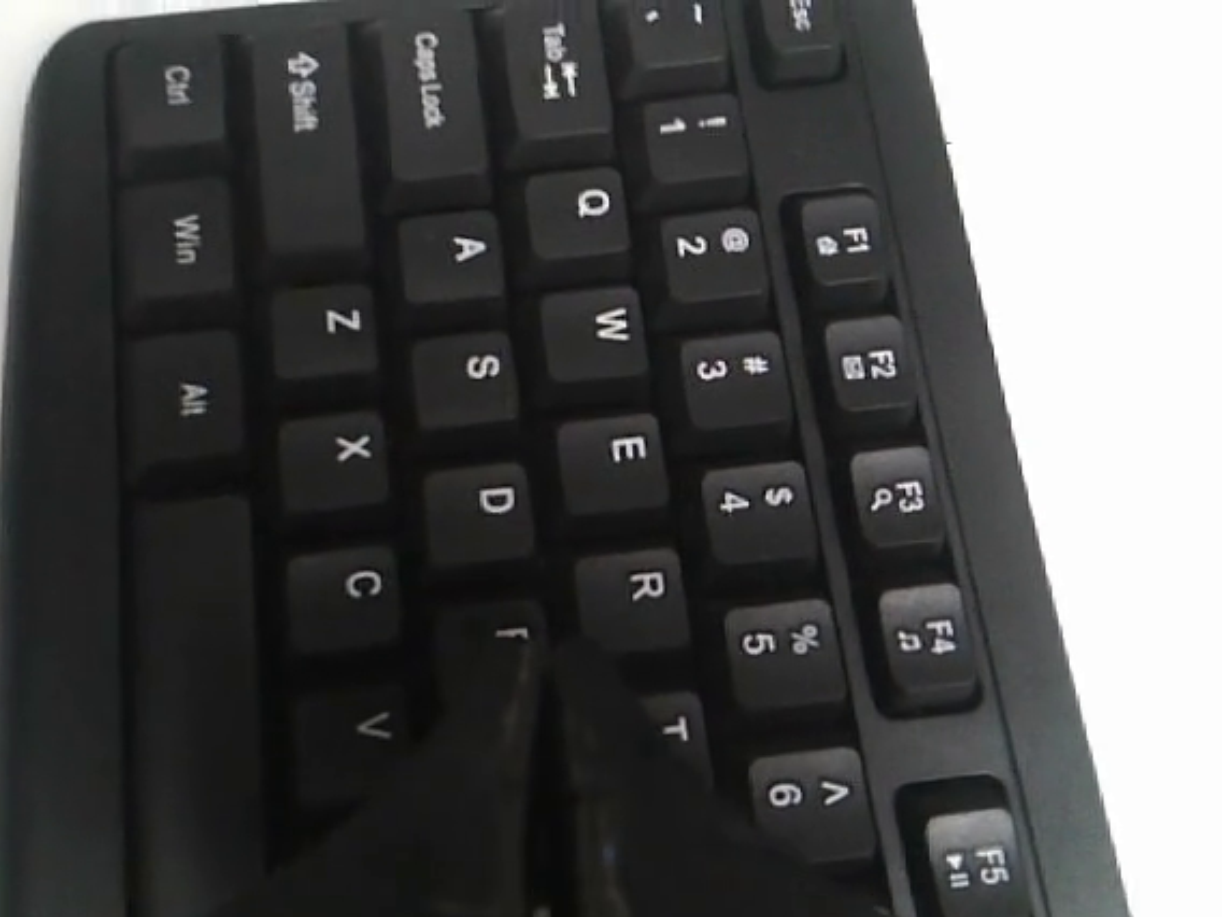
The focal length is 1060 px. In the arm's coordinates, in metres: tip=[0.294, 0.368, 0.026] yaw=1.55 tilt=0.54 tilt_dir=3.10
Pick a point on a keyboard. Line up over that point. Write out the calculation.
Keyboard: pixel (78, 646)
Where the gripper would land: (539, 759)
Error right in the image ≈ -0.061 m
Error up in the image ≈ 0.014 m
Image right, in the arm's axes = (cos(yaw), sin(yaw)) = (cos(1.55), sin(1.55)) = (0.021, 1.000)
Image up, in the arm's axes = (-sin(yaw), cos(yaw)) = (-1.000, 0.021)
Move = error right × image right + error up × image up = -0.061 × (0.021, 1.000) + 0.014 × (-1.000, 0.021) = (-0.015, -0.061) m
Goal = tip + move = (0.294, 0.368) + (-0.015, -0.061) = (0.279, 0.307) m
Distance to move = √((-0.015)² + (-0.061)²) = 0.063 m
Lined up already (within 0.02 m)? 0.063 ≥ 0.02, so no
